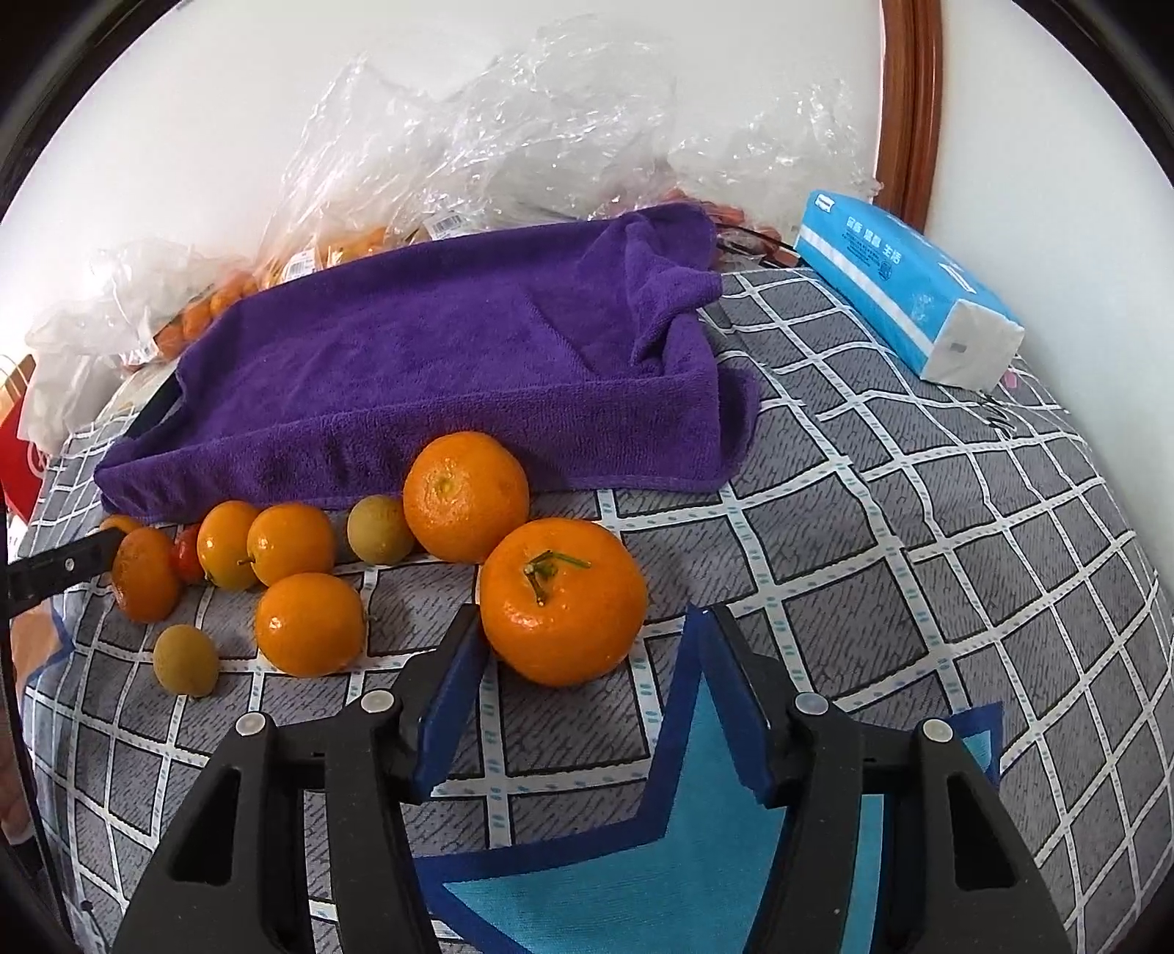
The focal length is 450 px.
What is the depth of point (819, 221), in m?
0.235
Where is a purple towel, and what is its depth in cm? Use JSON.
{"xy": [564, 343], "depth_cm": 20.2}
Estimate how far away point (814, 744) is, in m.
0.061
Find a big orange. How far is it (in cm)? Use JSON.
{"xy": [307, 624], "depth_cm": 10.3}
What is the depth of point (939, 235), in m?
0.336
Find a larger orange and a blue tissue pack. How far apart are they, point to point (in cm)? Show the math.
Larger orange: pixel (564, 594), depth ≈ 9.7 cm
Blue tissue pack: pixel (952, 329), depth ≈ 15.9 cm
Difference in the image plane ≈ 20.9 cm
Depth difference = 15.9 − 9.7 = 6.2 cm
Straight-line distance = √(difference in the image plane² + depth difference²) = √(20.9² + 6.2²) = 21.8 cm
